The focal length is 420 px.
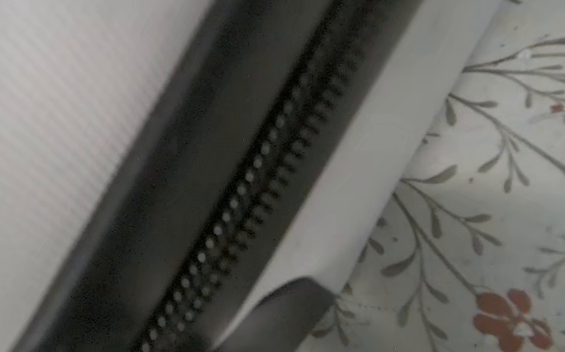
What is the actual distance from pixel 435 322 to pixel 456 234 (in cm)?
2.9

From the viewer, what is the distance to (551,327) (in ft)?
0.495

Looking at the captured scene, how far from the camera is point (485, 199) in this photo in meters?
0.166

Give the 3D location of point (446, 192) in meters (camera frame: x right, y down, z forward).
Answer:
(0.055, 0.006, 0.170)

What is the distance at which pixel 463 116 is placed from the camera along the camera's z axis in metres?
0.176

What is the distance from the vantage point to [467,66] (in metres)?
0.180

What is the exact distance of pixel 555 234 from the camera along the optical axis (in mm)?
158

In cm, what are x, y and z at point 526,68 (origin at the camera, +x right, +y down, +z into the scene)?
(8.0, -3.5, 17.4)

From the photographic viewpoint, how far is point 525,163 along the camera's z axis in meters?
0.166

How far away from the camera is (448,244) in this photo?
165mm

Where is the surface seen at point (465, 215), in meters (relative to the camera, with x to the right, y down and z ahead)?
(0.059, 0.013, 0.166)

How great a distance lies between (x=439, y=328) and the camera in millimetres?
158

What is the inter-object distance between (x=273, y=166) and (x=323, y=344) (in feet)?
0.411

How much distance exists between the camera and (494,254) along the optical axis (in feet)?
0.525
